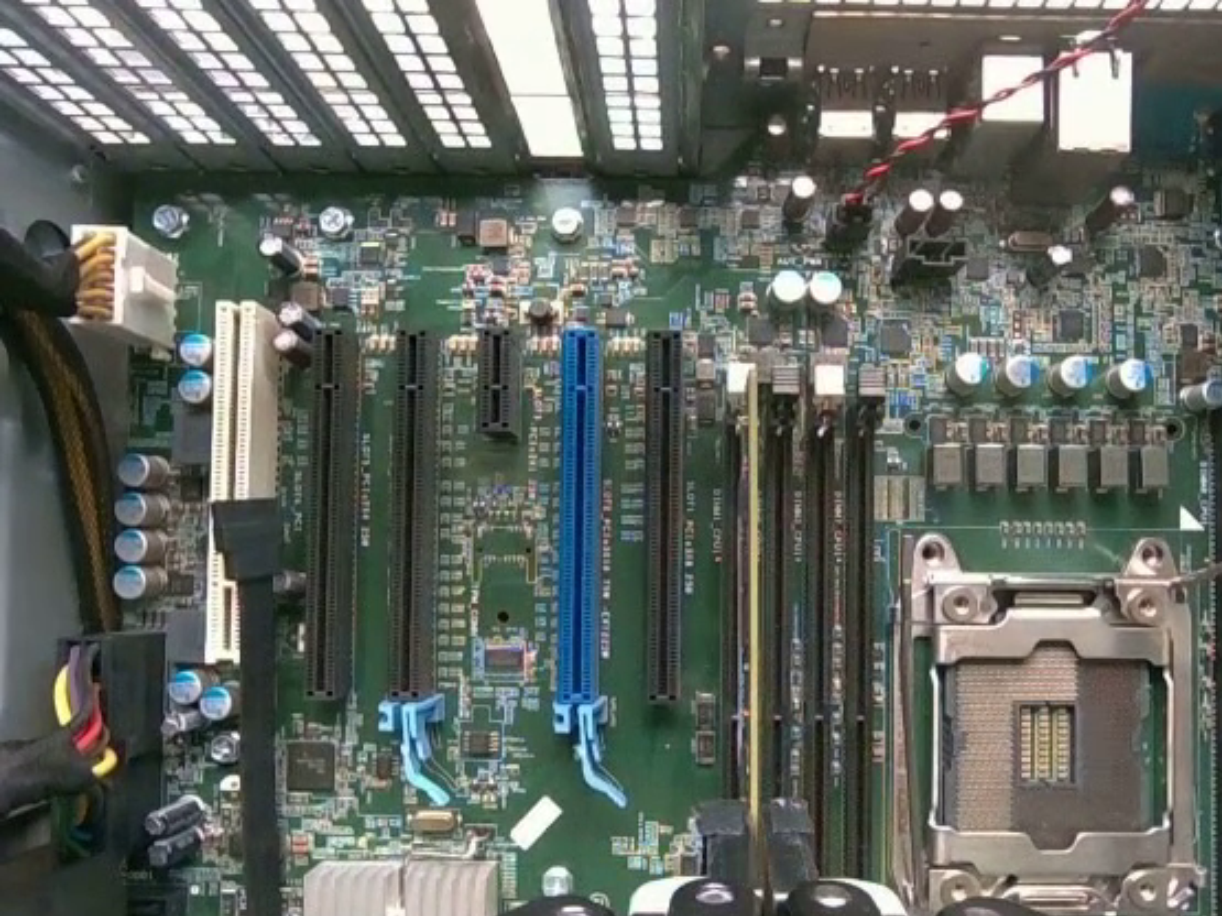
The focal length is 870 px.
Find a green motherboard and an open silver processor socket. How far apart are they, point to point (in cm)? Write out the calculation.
Green motherboard: at (531, 289), depth ≈ 21.9 cm
Open silver processor socket: at (1055, 751), depth ≈ 21.4 cm
Offset in the image plane ≈ 17.5 cm
Depth offset = 21.9 - 21.4 = 0.5 cm
Straight-line distance = √(offset in the image plane² + depth offset²) = √(17.5² + 0.5²) = 17.5 cm
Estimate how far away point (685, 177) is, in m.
0.221
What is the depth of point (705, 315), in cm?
21.9
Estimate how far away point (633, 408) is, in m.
0.218
